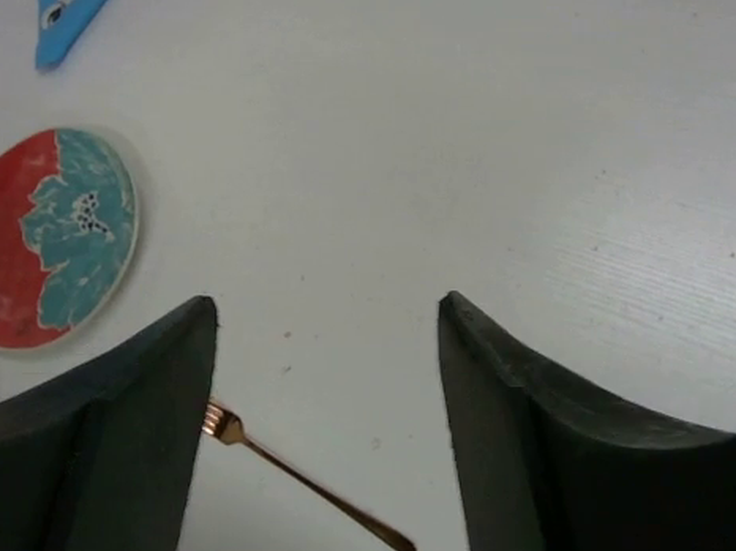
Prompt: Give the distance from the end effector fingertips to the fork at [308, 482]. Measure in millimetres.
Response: about 352 mm

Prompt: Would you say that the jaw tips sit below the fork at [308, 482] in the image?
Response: no

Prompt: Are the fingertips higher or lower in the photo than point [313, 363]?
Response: higher

